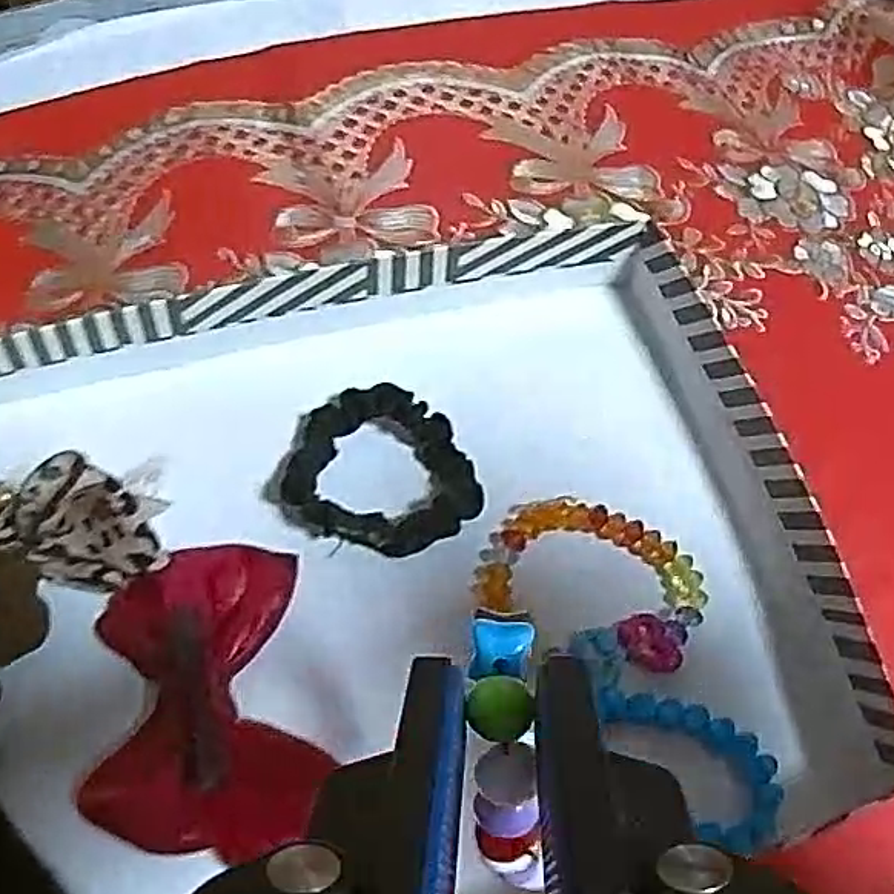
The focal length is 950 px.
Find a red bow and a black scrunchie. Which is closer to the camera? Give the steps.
Red bow: at (198, 773), depth ≈ 25.1 cm
Black scrunchie: at (455, 496), depth ≈ 31.3 cm
Compare the depths: 25.1 < 31.3
Closer to the camera: red bow
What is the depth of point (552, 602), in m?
0.31
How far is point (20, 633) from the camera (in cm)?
26.8
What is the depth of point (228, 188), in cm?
39.1
